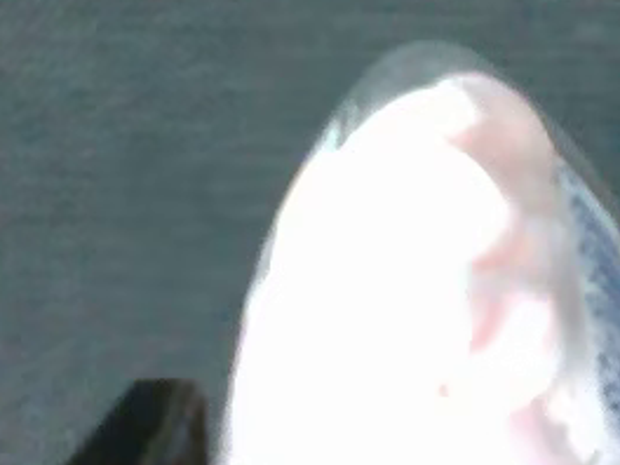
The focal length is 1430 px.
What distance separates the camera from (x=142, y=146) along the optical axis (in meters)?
0.253

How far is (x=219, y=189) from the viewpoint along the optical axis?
0.833 feet

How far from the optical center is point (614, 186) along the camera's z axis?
0.237 metres

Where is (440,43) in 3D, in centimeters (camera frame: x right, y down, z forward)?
(2.1, -3.1, 23.0)

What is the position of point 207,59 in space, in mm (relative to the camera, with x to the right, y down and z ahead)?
(-17, -29, 241)

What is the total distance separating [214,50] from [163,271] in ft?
0.153

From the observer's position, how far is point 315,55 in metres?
0.236

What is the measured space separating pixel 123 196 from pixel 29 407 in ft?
0.178

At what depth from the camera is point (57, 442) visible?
0.292 m

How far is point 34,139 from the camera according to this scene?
0.256m

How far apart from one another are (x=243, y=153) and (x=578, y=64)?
2.38 inches

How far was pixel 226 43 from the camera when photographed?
23.8 centimetres

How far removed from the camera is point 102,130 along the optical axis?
9.94 inches

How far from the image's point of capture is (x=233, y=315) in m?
0.267

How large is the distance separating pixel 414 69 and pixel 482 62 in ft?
0.037

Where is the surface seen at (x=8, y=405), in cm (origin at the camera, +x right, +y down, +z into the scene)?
(-5.9, 3.3, 28.9)
